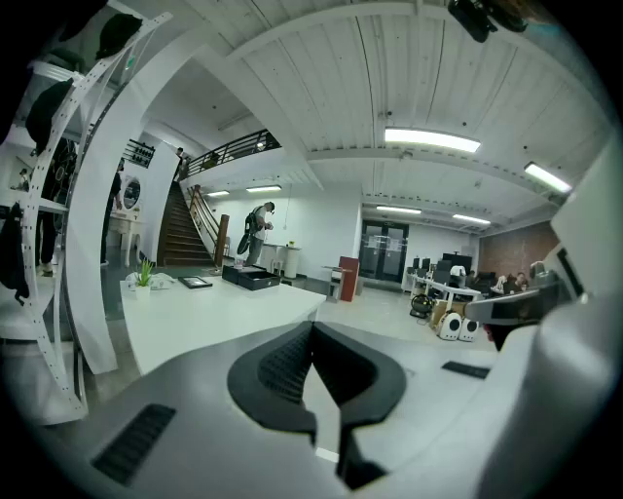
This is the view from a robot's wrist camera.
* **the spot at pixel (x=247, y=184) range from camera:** 14.8 feet
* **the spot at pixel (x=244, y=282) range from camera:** 2.4 feet
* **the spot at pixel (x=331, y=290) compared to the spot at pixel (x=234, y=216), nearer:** the spot at pixel (x=331, y=290)
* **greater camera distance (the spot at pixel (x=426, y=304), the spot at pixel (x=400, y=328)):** the spot at pixel (x=426, y=304)
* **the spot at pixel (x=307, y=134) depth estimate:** 7.1 feet
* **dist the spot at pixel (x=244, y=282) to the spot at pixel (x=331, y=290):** 9.2 feet
